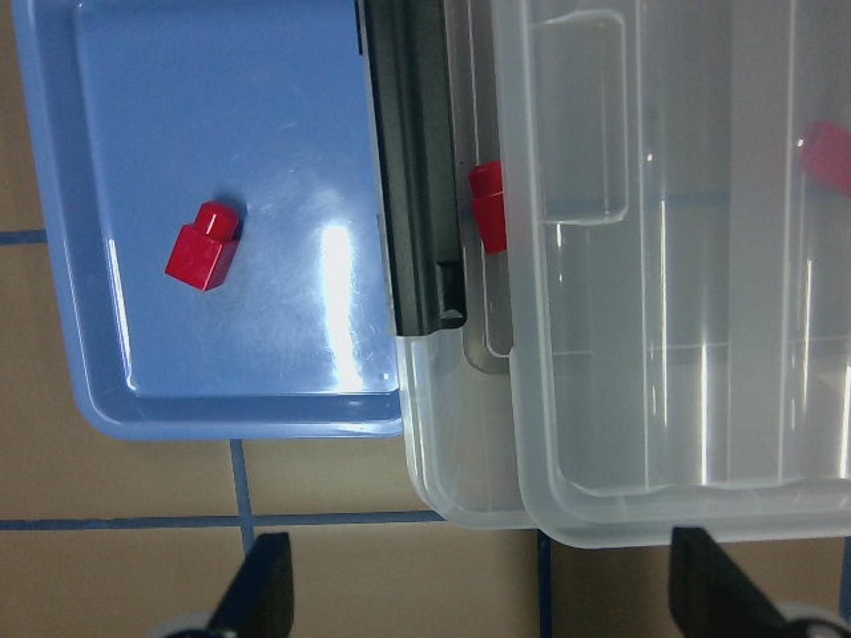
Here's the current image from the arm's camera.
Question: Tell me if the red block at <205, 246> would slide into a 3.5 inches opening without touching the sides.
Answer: yes

